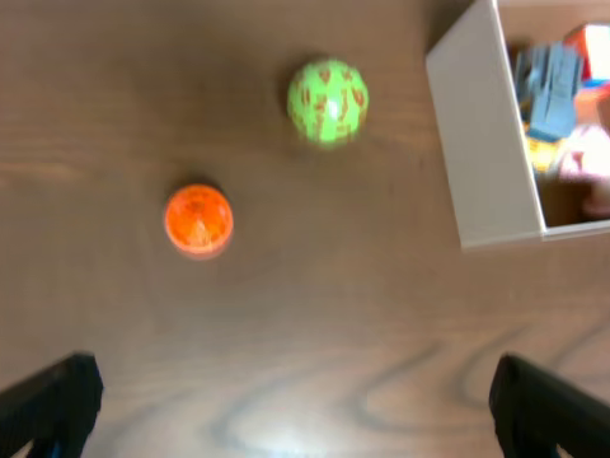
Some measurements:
Operator: What's the camera depth reading for point (273, 233)? Give it in cm.
Robot: 35.3 centimeters
Operator: Point (168, 186) and point (599, 361): which one is nearer to the camera?
Robot: point (168, 186)
Operator: Depth of point (329, 154) from the viewer? Give it in cm.
Robot: 37.2 centimeters
Operator: What is the direct line distance between point (520, 313) and point (273, 233)? Give it in cm.
Robot: 24.1 centimeters
Operator: How far back from the lens is point (294, 194)? Give it in cm.
Robot: 36.1 centimeters
Operator: Not the pixel distance, the real one: how far is point (329, 154) from point (599, 361)? Give it in cm.
Robot: 32.1 centimeters
